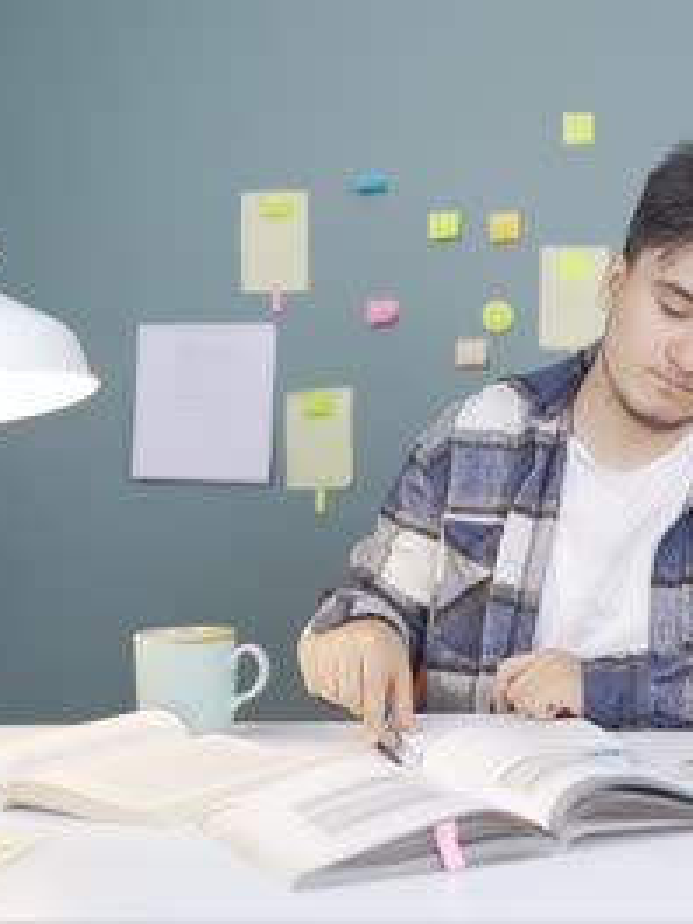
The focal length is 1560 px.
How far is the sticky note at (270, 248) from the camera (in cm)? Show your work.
Edges: (276, 189), (275, 294)
Real size: about 16.5 cm
Size in pixels = sqrt((276 - 275)^2 + (294 - 189)^2) = 105 px
Distance from the camera = focal length * real size / size in pixels = 1560 * 16.5 / 105 = 245.1 cm
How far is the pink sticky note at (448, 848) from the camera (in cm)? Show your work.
Edges: (444, 820), (455, 871)
Real size: about 2.9 cm
Size in pixels = sqrt((455 - 444)^2 + (871 - 820)^2) = 52 px
Distance from the camera = focal length * real size / size in pixels = 1560 * 2.9 / 52 = 87.0 cm
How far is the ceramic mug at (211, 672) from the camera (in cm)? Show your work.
Edges: (134, 678), (270, 678)
Real size: about 11.2 cm
Size in pixels = 270 - 134 = 136 px
Distance from the camera = focal length * real size / size in pixels = 1560 * 11.2 / 136 = 128.5 cm
